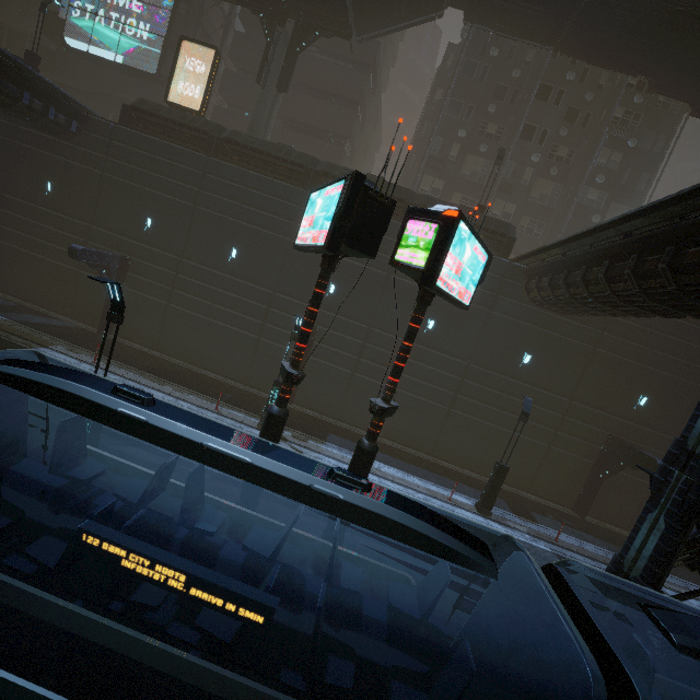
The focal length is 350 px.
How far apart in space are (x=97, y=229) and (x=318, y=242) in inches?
812

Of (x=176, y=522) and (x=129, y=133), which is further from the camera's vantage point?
(x=129, y=133)

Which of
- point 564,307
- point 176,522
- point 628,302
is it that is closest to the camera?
point 176,522

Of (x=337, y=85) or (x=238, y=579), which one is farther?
(x=337, y=85)

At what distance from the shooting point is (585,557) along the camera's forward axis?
1544cm

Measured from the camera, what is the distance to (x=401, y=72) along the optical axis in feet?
227

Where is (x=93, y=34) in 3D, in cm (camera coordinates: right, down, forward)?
(-2200, -2706, 3002)

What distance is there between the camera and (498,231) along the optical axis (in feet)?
63.7

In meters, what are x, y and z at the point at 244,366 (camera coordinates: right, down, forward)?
(-6.44, 1.03, 21.36)

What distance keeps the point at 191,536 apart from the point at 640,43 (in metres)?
31.3

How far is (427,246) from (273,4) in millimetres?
25741

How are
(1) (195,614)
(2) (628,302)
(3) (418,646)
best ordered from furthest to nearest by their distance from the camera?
(2) (628,302), (3) (418,646), (1) (195,614)

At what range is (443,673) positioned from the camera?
3.64 m

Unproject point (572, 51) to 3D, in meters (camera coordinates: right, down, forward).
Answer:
(13.96, -18.69, 21.95)

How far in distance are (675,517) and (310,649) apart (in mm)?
7878

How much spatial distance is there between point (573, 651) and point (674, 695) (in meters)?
3.64

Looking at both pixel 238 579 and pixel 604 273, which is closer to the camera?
pixel 238 579

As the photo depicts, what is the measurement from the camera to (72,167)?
2077 centimetres

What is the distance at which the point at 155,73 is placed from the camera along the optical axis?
29781 mm

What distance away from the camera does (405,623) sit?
4.79m

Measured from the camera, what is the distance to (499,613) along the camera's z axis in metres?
4.76

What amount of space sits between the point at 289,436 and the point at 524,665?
13.5 m

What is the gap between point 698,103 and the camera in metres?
22.2
